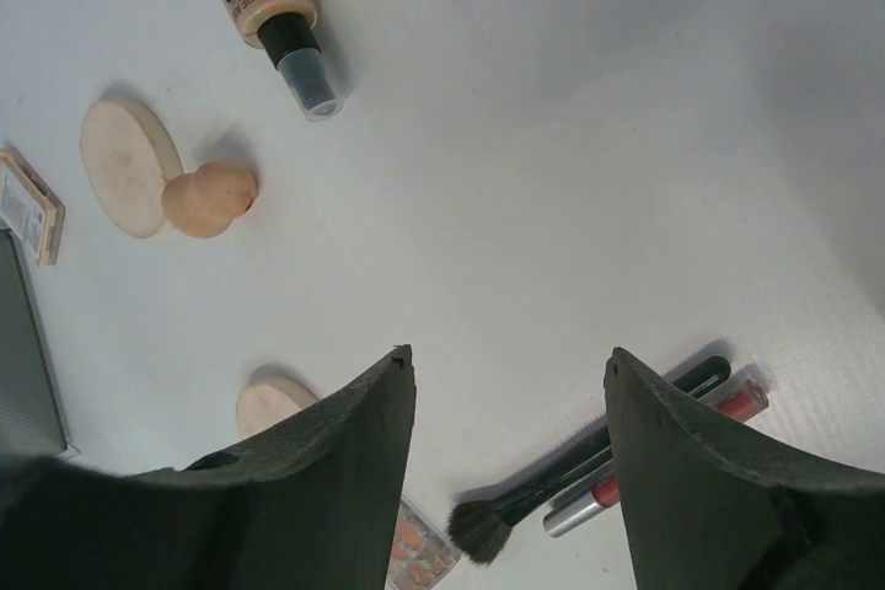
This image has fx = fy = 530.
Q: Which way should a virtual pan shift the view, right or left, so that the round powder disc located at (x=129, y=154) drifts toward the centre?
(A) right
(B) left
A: B
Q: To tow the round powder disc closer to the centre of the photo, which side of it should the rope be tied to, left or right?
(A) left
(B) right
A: B
